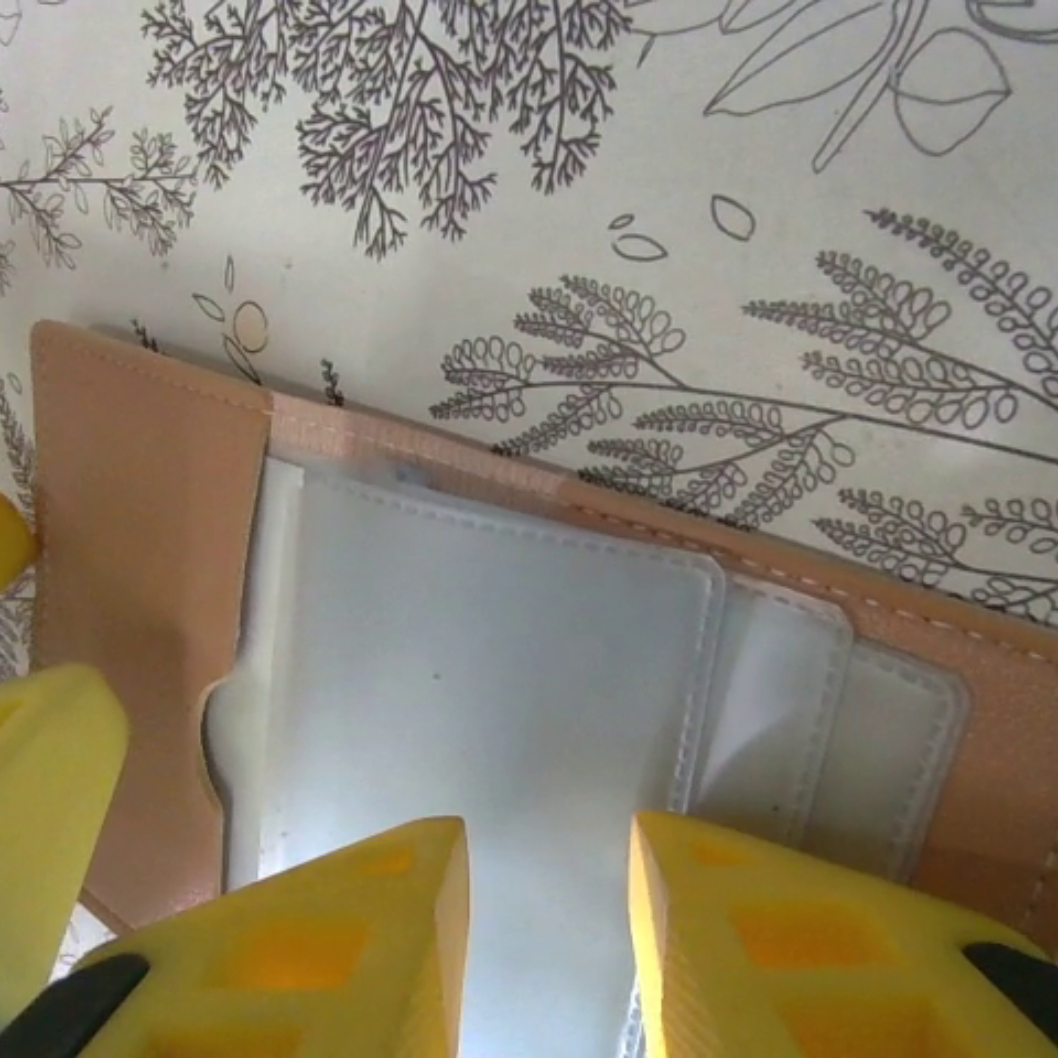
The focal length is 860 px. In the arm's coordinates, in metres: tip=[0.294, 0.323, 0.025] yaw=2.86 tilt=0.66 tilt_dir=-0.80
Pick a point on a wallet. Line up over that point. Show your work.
Wallet: at (360, 622)
Spot straight below the gripper: (596, 821)
Error right in the image ≈ -0.035 m
Error up in the image ≈ 0.020 m
Image right, in the arm's axes = (cos(yaw), sin(yaw)) = (cos(2.86), sin(2.86)) = (-0.961, 0.278)
Image up, in the arm's axes = (-sin(yaw), cos(yaw)) = (-0.278, -0.961)
Move = error right · image right + error up · image up = -0.035 · (-0.961, 0.278) + 0.020 · (-0.278, -0.961) = (0.028, -0.029) m
New position = tip + move = (0.294, 0.323) + (0.028, -0.029) = (0.322, 0.294) m
Distance to move = √(0.028² + (-0.029)²) = 0.040 m
Lined up before moving (within 0.02 m)? 0.040 ≥ 0.02, so no
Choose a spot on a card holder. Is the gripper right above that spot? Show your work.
Card holder: at (153, 441)
Spot straight below the gripper: (596, 821)
Error right in the image ≈ -0.076 m
Error up in the image ≈ 0.045 m
Image right, in the arm's axes = (cos(yaw), sin(yaw)) = (cos(2.86), sin(2.86)) = (-0.961, 0.278)
Image up, in the arm's axes = (-sin(yaw), cos(yaw)) = (-0.278, -0.961)
Move = error right · image right + error up · image up = -0.076 · (-0.961, 0.278) + 0.045 · (-0.278, -0.961) = (0.061, -0.064) m
New position = tip + move = (0.294, 0.323) + (0.061, -0.064) = (0.355, 0.259) m
Distance to move = √(0.061² + (-0.064)²) = 0.088 m
Lined up (within 0.02 m)? 0.088 ≥ 0.02, so no
